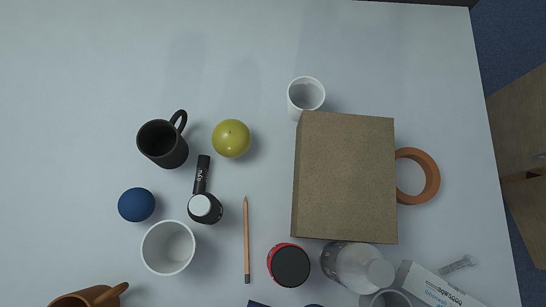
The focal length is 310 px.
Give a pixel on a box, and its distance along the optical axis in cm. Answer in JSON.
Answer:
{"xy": [344, 178], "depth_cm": 47.6}

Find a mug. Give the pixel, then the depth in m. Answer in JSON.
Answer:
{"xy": [92, 296], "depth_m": 0.429}

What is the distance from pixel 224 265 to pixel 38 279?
0.973 ft

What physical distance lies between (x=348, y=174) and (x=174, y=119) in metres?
0.294

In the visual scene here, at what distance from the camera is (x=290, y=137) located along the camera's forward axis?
1.901ft

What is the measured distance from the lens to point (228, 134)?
507 mm

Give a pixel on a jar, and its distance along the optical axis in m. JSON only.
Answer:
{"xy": [288, 265], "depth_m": 0.426}

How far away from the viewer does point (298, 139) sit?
0.536 m

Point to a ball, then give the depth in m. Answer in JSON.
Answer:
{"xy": [136, 204], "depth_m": 0.478}

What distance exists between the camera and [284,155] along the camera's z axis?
570 mm

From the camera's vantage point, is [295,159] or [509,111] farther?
[509,111]

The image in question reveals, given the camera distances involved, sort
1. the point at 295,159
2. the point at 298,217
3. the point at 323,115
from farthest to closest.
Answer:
the point at 295,159 → the point at 323,115 → the point at 298,217

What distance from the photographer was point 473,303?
484mm

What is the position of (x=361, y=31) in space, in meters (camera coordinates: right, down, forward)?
(0.187, -0.259, 0.652)

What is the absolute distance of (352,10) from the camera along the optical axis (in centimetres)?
66.5

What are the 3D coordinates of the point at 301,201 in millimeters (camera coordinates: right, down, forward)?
(43, 72, 463)

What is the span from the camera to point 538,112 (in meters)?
1.128

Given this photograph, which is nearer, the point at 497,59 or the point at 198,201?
the point at 198,201

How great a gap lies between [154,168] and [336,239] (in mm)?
336

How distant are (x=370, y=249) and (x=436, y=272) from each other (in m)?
0.228

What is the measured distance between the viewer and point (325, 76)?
618 millimetres
